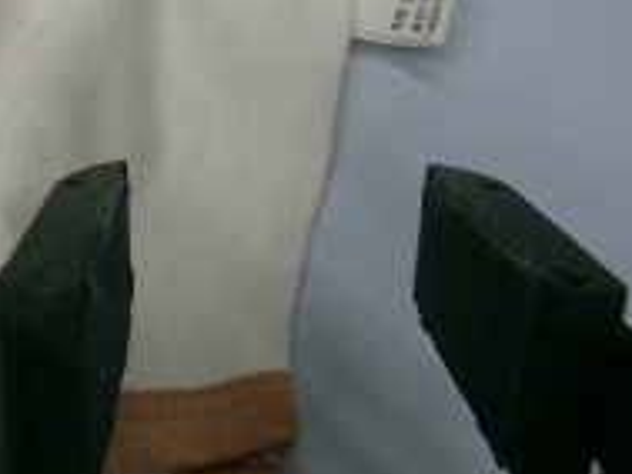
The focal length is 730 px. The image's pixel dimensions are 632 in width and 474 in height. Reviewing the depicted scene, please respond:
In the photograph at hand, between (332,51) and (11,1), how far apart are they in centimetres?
6.1

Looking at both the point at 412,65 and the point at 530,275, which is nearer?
the point at 530,275

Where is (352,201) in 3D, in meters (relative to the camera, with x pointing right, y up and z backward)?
(0.006, 0.007, -0.139)

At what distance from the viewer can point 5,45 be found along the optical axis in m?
0.12

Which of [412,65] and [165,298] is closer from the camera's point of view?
[165,298]

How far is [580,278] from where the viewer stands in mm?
76

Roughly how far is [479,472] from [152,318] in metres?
0.06

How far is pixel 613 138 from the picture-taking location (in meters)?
0.15

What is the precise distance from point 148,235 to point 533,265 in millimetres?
69

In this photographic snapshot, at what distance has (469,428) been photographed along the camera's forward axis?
0.415 feet

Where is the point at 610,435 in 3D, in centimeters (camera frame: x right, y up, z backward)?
(2.7, -1.8, -7.4)

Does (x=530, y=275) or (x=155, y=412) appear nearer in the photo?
(x=530, y=275)

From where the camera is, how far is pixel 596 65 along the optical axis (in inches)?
6.05

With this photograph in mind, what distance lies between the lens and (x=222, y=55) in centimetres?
12.5

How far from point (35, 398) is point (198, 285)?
6.3cm

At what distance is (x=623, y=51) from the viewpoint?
0.15 m

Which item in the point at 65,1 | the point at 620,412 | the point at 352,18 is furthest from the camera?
the point at 352,18

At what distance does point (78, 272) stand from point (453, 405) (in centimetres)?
7.8

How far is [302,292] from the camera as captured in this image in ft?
0.43

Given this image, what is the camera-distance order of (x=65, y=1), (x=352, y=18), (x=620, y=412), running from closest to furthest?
(x=620, y=412) → (x=65, y=1) → (x=352, y=18)

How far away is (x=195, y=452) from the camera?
0.389ft

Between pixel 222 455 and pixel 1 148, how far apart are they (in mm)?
60

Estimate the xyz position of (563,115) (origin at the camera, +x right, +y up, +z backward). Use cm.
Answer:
(4.8, 2.4, -14.9)
